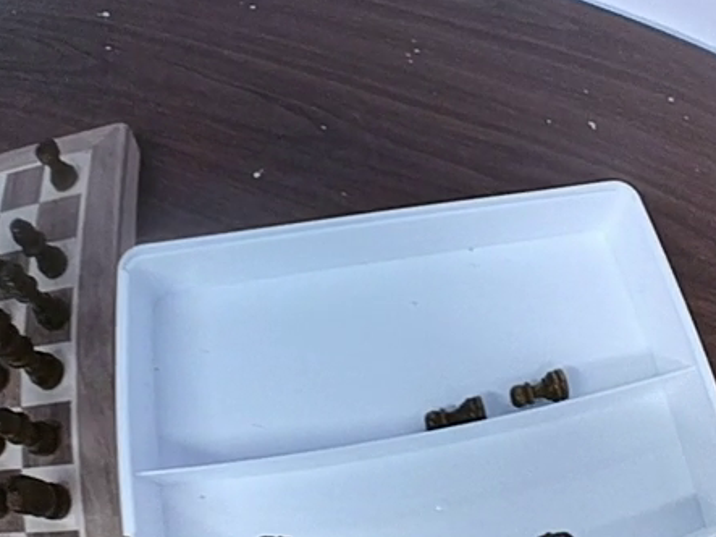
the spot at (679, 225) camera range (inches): 12.0
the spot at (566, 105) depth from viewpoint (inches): 14.0
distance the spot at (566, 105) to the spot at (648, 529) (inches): 10.9
